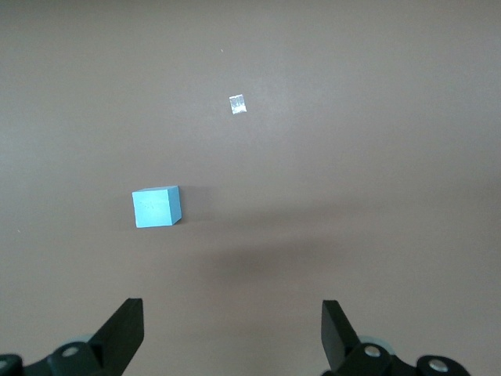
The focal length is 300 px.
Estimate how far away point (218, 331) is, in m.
0.587
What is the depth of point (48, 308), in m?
0.593
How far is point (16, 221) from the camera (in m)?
0.570
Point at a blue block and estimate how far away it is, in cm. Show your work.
Position in the image: (157, 205)
Edge pixels: (135, 209), (180, 204)
Size in the image = sqrt((180 - 135)**2 + (209 - 204)**2) = 45 px
True size ~ 7.5 cm
Depth = focal length * true size / size in the image = 300 * 7.5 / 45 = 50.0 cm
